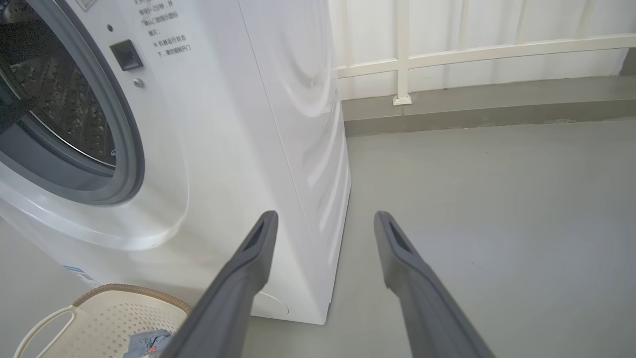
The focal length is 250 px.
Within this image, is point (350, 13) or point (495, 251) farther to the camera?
point (350, 13)

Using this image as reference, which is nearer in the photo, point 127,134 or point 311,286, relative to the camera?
point 127,134

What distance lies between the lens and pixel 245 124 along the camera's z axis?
0.20 meters

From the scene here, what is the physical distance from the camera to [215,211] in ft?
0.87

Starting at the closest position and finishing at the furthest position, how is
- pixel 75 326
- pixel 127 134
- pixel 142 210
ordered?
1. pixel 127 134
2. pixel 142 210
3. pixel 75 326

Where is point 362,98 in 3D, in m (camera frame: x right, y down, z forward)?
(0.189, -0.338, 1.032)

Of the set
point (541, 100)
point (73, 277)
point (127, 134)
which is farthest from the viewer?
point (541, 100)

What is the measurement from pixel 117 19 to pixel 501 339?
1.933 ft

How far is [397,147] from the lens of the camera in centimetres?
83.5

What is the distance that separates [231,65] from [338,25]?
796 millimetres

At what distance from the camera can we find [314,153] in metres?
0.36

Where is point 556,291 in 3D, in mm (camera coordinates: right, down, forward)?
(397, 189, 386)

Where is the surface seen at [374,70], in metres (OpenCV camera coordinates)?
(0.204, -0.384, 0.870)

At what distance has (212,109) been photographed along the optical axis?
0.19 m

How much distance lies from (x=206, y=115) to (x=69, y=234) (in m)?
0.40

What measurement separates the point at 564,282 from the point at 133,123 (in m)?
0.67

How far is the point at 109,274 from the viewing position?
45.9 cm

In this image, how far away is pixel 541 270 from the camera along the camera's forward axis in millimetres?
418

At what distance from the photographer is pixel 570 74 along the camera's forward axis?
33.13 inches

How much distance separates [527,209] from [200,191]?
2.133 feet

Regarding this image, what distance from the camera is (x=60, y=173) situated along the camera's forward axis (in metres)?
0.36

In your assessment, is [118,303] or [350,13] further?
[350,13]

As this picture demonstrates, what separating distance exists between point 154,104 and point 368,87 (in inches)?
34.59
